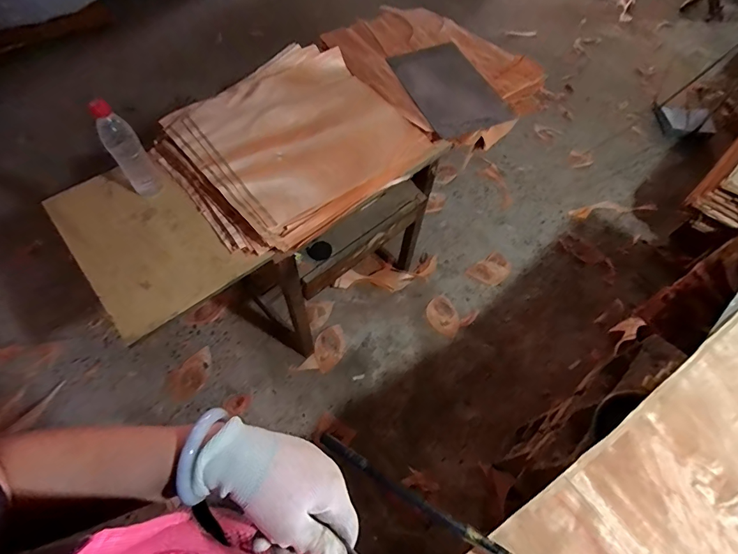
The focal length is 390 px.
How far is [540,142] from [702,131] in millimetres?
917

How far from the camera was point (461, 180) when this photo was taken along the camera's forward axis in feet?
6.414

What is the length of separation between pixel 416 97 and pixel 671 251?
4.832ft

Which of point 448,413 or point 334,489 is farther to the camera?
point 448,413

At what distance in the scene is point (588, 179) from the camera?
200.3cm

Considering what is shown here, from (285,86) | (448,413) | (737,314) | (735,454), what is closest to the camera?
(735,454)

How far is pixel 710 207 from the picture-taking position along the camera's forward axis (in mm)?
1454

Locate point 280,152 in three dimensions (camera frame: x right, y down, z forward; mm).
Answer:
(-207, -290, 915)

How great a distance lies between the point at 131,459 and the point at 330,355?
1169 millimetres

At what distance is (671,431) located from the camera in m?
0.584

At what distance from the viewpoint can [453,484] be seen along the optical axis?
4.222 feet

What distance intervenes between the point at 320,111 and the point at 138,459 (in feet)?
2.831

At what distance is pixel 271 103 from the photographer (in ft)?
3.165

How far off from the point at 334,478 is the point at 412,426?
44.11 inches

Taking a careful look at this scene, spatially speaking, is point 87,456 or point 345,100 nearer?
point 87,456

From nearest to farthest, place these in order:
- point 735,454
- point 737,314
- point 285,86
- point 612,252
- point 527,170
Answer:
point 735,454 → point 737,314 → point 285,86 → point 612,252 → point 527,170

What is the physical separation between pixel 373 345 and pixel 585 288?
947mm

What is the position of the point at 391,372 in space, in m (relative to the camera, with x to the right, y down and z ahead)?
(0.082, 0.354, 1.455)

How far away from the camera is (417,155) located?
953mm

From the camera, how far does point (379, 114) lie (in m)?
0.996

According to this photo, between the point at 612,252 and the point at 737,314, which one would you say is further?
the point at 612,252

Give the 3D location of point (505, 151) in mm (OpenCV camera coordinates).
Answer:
(719, -661, 2066)

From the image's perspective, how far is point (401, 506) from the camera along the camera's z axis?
1180 mm
